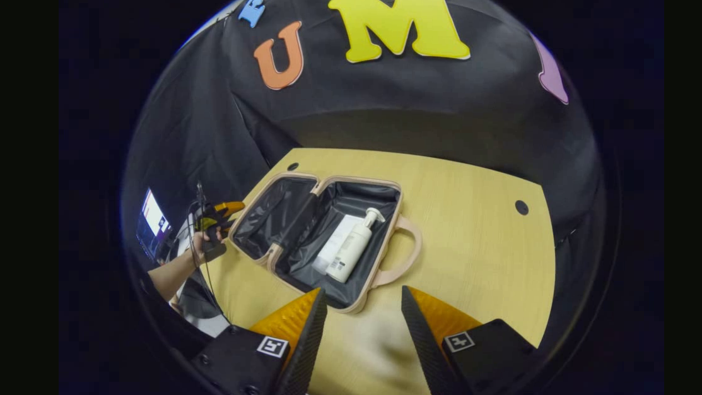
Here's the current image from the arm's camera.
### Please estimate how far point [247, 163] lies from point [257, 92]. (in meters) Reply in plain English.
distance from point [247, 163] to point [257, 92] is roughly 0.339 m

### Please estimate how far point [212, 106] lies from point [279, 347]. (in meters) Reply in plain English.
distance from point [212, 106] to point [279, 347] is roughly 0.831 m

### Please estimate how far point [462, 337] lies from point [441, 313]. (in meters) Reply in plain English.
distance from point [462, 337] to point [441, 313] is roughly 0.031 m

### Find out if point [247, 163] is farther than 1 m from the camera
Reply YES or NO.
NO.

### Tell me how far into the scene point [257, 92] sits, measured from the camera. (in meters) Reply in plain English.
The camera is separated from point [257, 92] by 0.547 m.

### quick q: point [212, 106] farther from cam than point [441, 313]? Reply YES or NO.
YES.

### What's the distance to point [462, 337] from the camera position? (in meters) Reply in plain English.
The range from the camera to point [462, 337] is 0.059 m.

### How far does point [245, 332] lie from the point of view of this shot? (in meters) Reply in plain English.
The distance from the camera to point [245, 332] is 0.067 m.

